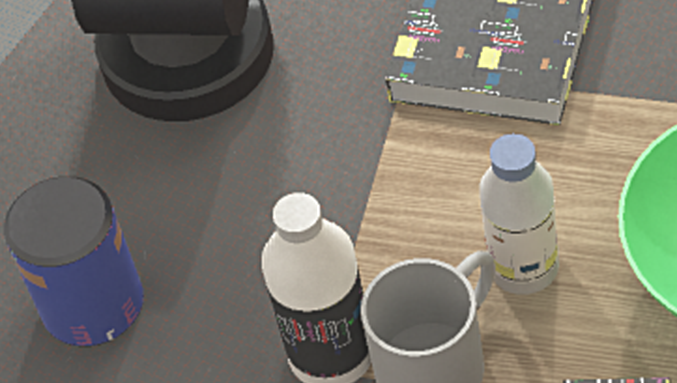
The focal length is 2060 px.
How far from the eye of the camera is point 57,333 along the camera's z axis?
1.46 m

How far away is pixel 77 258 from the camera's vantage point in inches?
54.35

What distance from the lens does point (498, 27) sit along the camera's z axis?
61.23 inches

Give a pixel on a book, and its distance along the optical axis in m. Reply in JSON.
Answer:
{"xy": [500, 10], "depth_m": 1.565}

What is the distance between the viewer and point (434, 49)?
1.55m

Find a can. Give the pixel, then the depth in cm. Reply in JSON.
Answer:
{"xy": [73, 260], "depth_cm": 138.0}

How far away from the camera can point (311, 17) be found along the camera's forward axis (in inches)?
63.80

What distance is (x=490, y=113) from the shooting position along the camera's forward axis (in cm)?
154.1

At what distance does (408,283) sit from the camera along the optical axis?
4.569 feet

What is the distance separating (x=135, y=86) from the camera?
5.105ft
